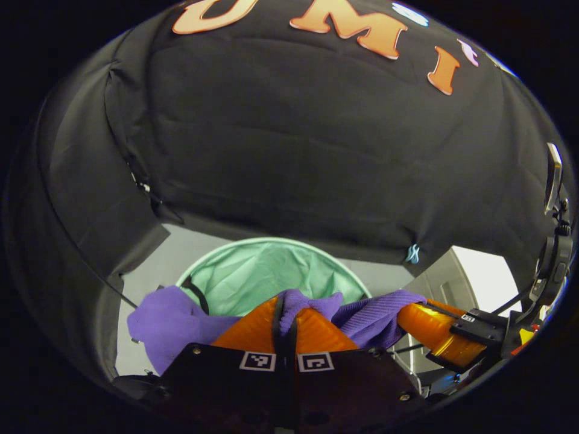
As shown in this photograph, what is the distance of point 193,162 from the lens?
0.627 metres

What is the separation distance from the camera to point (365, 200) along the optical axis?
751mm

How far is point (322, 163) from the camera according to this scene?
0.652m

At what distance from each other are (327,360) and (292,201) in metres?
0.740

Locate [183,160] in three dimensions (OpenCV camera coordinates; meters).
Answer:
(-0.396, -0.243, 0.615)

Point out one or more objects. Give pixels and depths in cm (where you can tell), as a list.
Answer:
- purple cloth [301, 304]
- green hamper [265, 268]: 42.0 cm

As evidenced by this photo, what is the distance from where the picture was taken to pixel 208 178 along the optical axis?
68.6 cm

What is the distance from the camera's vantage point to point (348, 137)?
0.572m

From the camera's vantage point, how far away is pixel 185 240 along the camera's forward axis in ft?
2.494

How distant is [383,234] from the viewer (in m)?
0.848

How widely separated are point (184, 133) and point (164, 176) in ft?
0.807

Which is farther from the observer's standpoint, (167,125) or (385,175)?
(385,175)

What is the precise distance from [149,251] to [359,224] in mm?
949

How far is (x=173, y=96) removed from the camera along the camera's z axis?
1.356 feet

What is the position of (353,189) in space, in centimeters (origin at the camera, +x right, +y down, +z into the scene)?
(25.3, -12.4, 73.0)

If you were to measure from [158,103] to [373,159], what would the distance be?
2.596ft

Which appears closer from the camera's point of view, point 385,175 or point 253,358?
point 253,358

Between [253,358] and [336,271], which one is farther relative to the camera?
[336,271]
